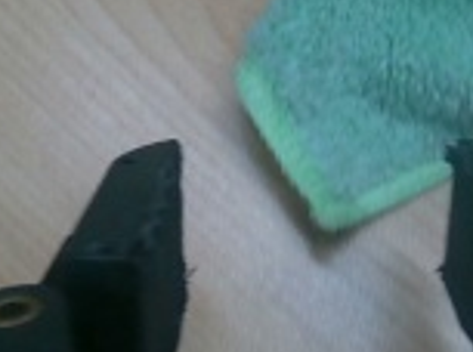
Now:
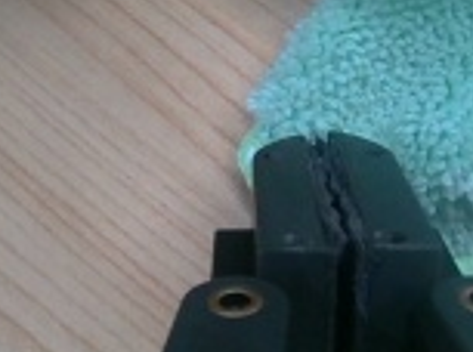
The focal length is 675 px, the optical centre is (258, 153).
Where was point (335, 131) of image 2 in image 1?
moved
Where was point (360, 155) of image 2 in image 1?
moved
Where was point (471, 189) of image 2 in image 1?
moved
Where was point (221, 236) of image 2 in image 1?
on the gripper
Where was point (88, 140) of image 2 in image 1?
out of view
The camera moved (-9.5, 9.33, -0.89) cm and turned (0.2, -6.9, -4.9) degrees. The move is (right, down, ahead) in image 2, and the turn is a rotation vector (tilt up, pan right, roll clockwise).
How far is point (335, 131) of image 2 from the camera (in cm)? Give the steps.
Same point in image 1: it moved, so can't triangulate
Depth by eye ≈ 9.6 cm
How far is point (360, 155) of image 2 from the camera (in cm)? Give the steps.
Same point in image 1: it moved, so can't triangulate
Depth by eye ≈ 8.9 cm
